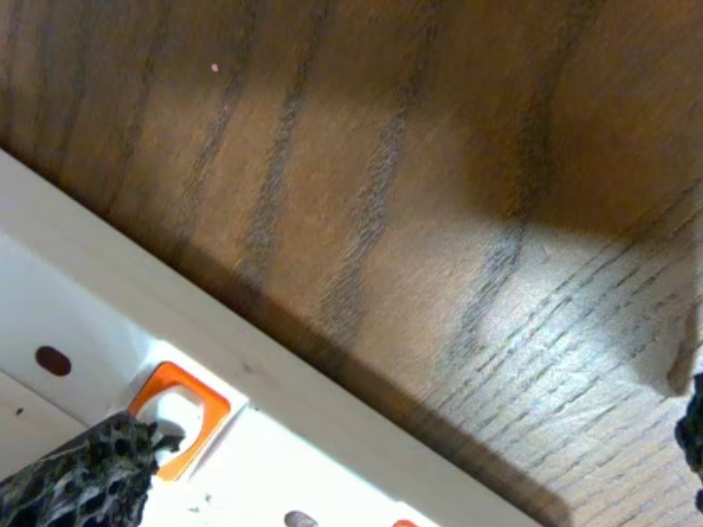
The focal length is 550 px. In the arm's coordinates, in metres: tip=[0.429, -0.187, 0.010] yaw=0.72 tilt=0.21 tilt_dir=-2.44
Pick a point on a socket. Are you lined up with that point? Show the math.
Socket: pixel (12, 322)
Where the gripper would land: (410, 379)
Offset right in the image ≈ -0.067 m
Offset up in the image ≈ 0.019 m
Image right, in the arm's axes = (cos(yaw), sin(yaw)) = (cos(0.72), sin(0.72)) = (0.752, 0.659)
Image up, in the arm's axes = (-sin(yaw), cos(yaw)) = (-0.659, 0.752)
Move = offset right · image right + offset up · image up = -0.067 · (0.752, 0.659) + 0.019 · (-0.659, 0.752) = (-0.063, -0.030) m
Target = tip + move = (0.429, -0.187) + (-0.063, -0.030) = (0.366, -0.217) m
Distance to move = √((-0.063)² + (-0.030)²) = 0.070 m
Lined up (within 0.02 m)? 0.070 ≥ 0.02, so no
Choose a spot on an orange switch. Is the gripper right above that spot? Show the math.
Orange switch: pixel (182, 406)
Where the gripper would land: (410, 379)
Offset right in the image ≈ -0.038 m
Offset up in the image ≈ 0.004 m
Image right, in the arm's axes = (cos(yaw), sin(yaw)) = (cos(0.72), sin(0.72)) = (0.752, 0.659)
Image up, in the arm's axes = (-sin(yaw), cos(yaw)) = (-0.659, 0.752)
Move = offset right · image right + offset up · image up = -0.038 · (0.752, 0.659) + 0.004 · (-0.659, 0.752) = (-0.031, -0.022) m
Target = tip + move = (0.429, -0.187) + (-0.031, -0.022) = (0.398, -0.209) m
Distance to move = √((-0.031)² + (-0.022)²) = 0.038 m
Lined up (within 0.02 m)? 0.038 ≥ 0.02, so no
